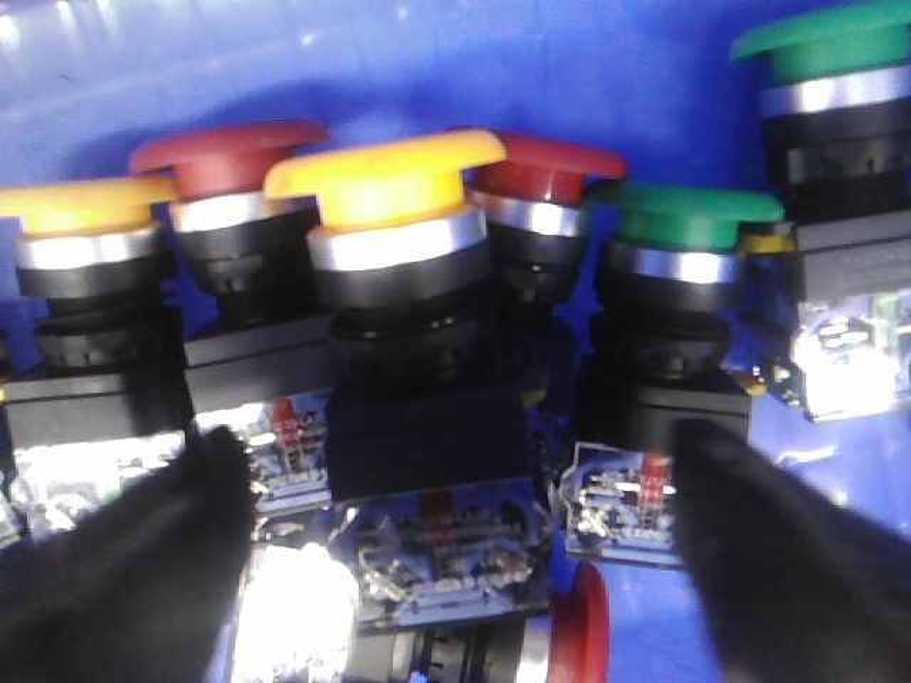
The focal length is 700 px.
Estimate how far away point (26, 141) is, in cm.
15.7
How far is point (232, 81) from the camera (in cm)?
15.1
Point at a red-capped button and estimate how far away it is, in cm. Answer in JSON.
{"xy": [225, 160], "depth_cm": 12.7}
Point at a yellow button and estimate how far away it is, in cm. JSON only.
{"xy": [403, 181], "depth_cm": 10.2}
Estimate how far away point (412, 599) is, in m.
0.11
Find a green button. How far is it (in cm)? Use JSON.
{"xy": [662, 216], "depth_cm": 12.8}
